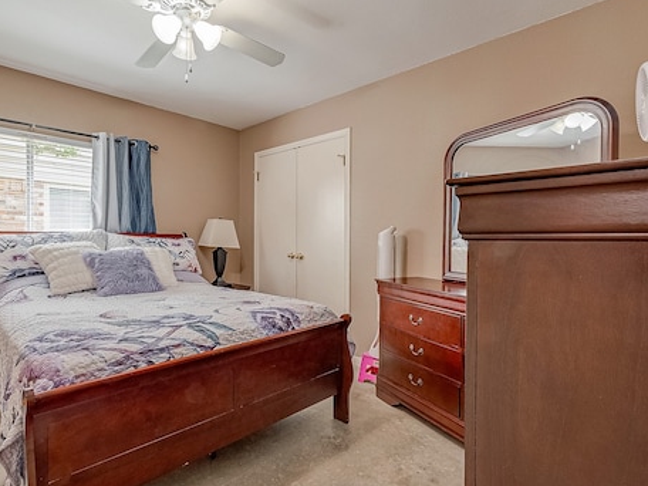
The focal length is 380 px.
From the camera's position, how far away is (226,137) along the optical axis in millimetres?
4416

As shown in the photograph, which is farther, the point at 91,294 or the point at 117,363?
the point at 91,294

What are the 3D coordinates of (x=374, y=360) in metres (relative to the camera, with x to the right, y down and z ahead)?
(0.40, 0.98, 3.18)

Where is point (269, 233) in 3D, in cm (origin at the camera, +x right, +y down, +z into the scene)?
(-65, -10, 425)

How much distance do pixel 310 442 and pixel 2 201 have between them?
9.58 feet

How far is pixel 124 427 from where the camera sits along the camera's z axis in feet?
4.42

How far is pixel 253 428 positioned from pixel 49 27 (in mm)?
2712

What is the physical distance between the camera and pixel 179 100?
3510 mm

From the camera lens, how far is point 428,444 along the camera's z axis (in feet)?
7.04

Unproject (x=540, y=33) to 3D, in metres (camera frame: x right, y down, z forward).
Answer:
(1.29, -1.27, 2.43)

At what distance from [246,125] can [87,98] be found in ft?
5.62

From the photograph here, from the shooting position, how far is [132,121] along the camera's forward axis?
3495 millimetres

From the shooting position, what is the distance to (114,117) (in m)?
3.35

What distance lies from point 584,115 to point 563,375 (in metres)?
2.29

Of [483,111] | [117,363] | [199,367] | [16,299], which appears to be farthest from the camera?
[483,111]

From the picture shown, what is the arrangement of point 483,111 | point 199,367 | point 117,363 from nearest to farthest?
point 117,363, point 199,367, point 483,111

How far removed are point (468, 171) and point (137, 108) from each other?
120 inches

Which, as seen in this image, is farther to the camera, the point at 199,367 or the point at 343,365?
the point at 343,365

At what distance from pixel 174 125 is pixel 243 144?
0.91 metres

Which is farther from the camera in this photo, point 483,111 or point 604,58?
point 483,111

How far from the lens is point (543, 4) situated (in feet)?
7.37

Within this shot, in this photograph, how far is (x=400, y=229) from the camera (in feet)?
10.2

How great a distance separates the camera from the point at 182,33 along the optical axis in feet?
6.65
